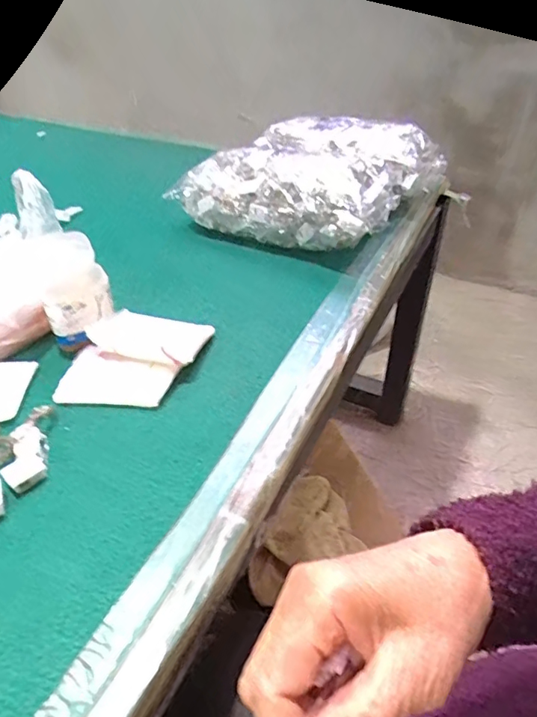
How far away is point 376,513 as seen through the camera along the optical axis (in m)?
0.889

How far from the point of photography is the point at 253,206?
667mm

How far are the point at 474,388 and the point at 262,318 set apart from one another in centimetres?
96.3

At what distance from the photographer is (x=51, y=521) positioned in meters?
0.384

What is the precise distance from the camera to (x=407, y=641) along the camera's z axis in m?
0.206

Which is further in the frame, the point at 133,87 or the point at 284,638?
the point at 133,87

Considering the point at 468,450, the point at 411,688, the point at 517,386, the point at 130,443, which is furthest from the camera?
the point at 517,386

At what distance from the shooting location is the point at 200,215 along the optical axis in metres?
0.714

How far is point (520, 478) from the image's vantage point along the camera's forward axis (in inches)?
44.72

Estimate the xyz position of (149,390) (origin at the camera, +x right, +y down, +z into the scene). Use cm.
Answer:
(-10.9, 2.9, 48.1)

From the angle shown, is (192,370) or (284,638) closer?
(284,638)

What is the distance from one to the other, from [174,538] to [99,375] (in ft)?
0.624

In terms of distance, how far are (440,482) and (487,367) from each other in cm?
45.7

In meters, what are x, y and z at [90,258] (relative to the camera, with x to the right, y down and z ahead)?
(-0.183, -0.103, 0.538)

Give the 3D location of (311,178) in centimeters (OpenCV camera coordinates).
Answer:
(5.2, -21.6, 63.0)

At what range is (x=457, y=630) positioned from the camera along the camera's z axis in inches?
8.27

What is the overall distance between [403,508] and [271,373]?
68.1 cm

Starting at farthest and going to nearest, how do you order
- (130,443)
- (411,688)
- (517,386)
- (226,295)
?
(517,386) → (226,295) → (130,443) → (411,688)

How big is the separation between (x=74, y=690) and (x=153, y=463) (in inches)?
6.38

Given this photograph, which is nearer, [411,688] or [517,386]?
[411,688]

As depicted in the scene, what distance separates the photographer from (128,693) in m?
0.301

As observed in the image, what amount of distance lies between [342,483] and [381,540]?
0.110 meters

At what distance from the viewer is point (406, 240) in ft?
2.453
